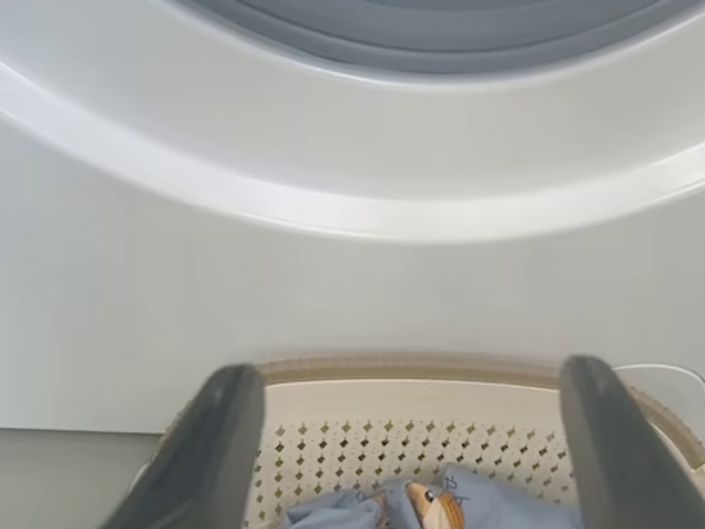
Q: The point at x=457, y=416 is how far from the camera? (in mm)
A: As far as I can tell, the point at x=457, y=416 is 423 mm from the camera.
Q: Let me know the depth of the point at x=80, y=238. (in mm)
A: The point at x=80, y=238 sits 339 mm from the camera.
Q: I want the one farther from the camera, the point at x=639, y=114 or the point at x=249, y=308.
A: Of the point at x=639, y=114 and the point at x=249, y=308, the more remote from the camera is the point at x=249, y=308.
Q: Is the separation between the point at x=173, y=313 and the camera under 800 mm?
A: Yes
